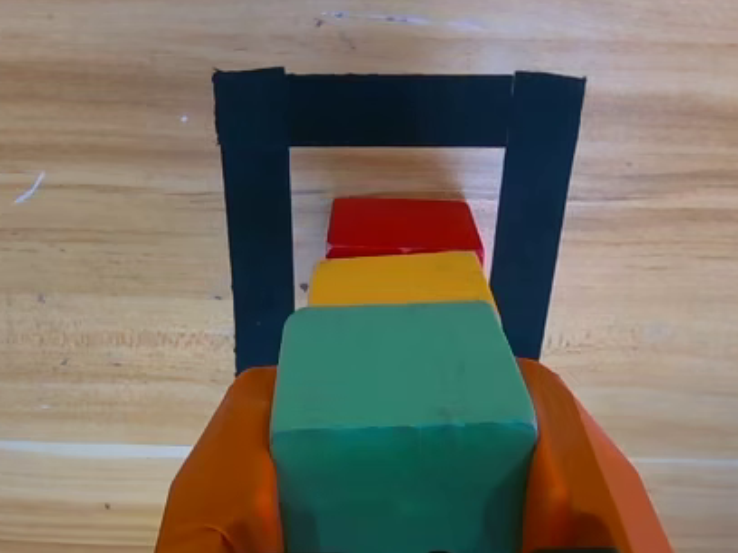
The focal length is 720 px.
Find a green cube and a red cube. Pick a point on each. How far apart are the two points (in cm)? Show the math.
Green cube: at (398, 434), depth: about 10.8 cm
Red cube: at (404, 226), depth: about 19.7 cm
Difference in the image plane: about 4.7 cm
Depth difference = 19.7 - 10.8 = 8.9 cm
Straight-line distance = sqrt(difference in the image plane^2 + depth difference^2) = sqrt(4.7^2 + 8.9^2) = 10.1 cm
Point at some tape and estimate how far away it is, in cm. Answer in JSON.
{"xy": [254, 217], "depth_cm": 21.7}
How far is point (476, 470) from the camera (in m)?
0.11
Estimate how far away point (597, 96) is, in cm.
19.6
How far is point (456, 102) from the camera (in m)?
0.20
